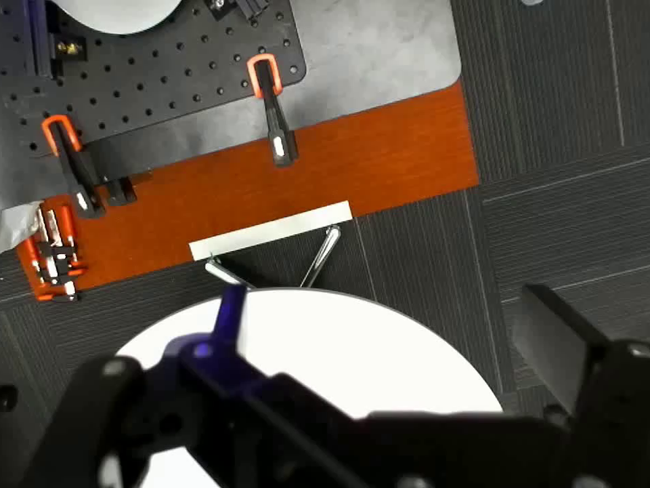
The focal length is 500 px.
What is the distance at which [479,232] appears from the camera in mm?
1352

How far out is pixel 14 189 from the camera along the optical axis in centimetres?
52.5

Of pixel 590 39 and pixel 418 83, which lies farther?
pixel 590 39

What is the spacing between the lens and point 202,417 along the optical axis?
113 mm

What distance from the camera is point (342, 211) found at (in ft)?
3.578

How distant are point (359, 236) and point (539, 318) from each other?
1186 mm

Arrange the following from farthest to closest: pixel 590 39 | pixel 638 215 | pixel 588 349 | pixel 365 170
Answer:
pixel 638 215
pixel 590 39
pixel 365 170
pixel 588 349

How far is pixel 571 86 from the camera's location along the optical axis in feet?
4.164

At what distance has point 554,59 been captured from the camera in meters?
1.249

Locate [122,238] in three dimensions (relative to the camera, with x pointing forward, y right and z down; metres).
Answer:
(1.077, -0.451, -0.013)

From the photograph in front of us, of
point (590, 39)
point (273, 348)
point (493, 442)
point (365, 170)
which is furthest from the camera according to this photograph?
point (590, 39)

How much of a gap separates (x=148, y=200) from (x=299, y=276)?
467mm

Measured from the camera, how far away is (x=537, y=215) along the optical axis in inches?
53.09

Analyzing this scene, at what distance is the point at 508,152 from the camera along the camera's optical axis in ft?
4.262

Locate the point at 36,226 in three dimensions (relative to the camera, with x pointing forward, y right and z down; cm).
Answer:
(106.7, -64.6, -3.9)

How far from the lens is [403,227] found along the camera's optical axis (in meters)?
1.337

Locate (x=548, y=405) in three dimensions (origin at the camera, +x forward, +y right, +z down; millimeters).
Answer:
(1499, 646, 471)

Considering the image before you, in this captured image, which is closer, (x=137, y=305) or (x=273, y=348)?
(x=273, y=348)

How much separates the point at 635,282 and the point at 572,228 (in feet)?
0.801

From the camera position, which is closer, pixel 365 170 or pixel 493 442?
pixel 493 442

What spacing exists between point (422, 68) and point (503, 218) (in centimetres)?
90.5

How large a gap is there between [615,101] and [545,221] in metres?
0.330
